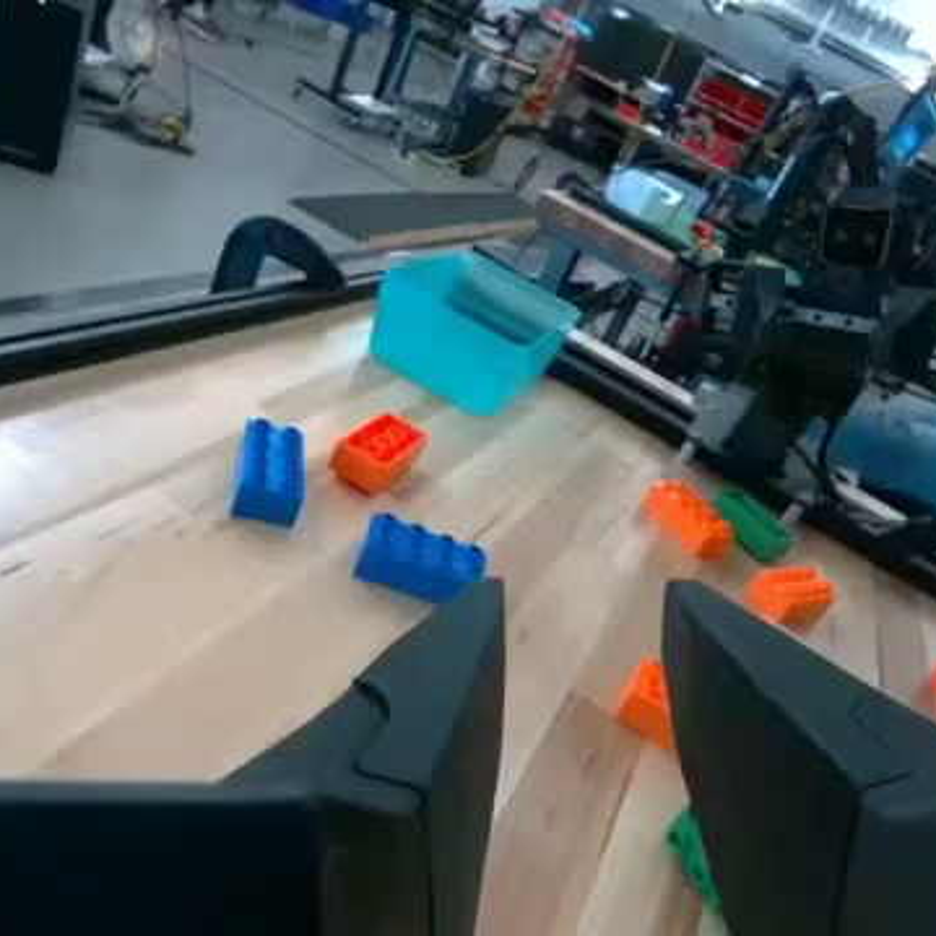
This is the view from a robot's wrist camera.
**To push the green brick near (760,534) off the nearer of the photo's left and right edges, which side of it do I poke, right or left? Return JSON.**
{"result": "left"}

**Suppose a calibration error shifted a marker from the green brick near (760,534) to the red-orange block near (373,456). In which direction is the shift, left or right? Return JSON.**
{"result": "left"}

